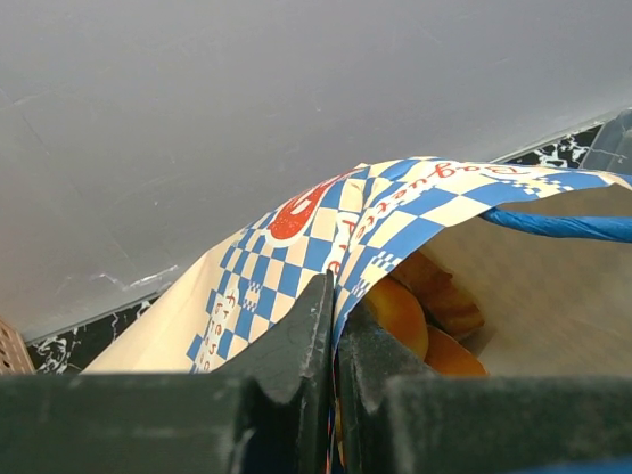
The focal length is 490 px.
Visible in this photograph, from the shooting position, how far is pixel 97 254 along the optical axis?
54.7 centimetres

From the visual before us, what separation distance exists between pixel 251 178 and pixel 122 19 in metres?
0.187

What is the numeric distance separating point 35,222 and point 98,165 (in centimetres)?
9.4

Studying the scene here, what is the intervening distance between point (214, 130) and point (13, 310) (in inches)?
12.43

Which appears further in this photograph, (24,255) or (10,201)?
(24,255)

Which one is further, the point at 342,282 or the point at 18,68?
the point at 18,68

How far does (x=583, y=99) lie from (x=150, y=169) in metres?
0.479

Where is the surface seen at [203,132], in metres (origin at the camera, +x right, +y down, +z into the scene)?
(-0.109, -0.102, 0.484)

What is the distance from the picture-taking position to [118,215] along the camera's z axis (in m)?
0.523

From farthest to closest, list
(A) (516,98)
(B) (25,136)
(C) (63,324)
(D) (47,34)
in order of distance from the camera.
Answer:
(C) (63,324) → (A) (516,98) → (B) (25,136) → (D) (47,34)

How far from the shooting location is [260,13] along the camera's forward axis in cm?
42.7

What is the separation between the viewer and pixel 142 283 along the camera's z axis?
577mm

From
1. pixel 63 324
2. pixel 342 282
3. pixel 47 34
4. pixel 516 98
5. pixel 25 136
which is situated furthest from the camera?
pixel 63 324

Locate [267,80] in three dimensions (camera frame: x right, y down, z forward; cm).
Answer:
(-4.5, -14.8, 46.4)

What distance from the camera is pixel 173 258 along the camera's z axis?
0.568m

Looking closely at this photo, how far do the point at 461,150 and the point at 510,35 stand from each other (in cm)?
13.0

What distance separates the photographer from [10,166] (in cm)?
46.9

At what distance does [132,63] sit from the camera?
43.4 cm

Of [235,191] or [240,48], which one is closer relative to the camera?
[240,48]

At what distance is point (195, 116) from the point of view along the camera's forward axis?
0.472 meters

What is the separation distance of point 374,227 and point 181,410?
0.092 metres

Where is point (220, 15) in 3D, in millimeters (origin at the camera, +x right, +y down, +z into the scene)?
(-81, -190, 422)

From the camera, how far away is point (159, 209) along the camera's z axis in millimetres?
527
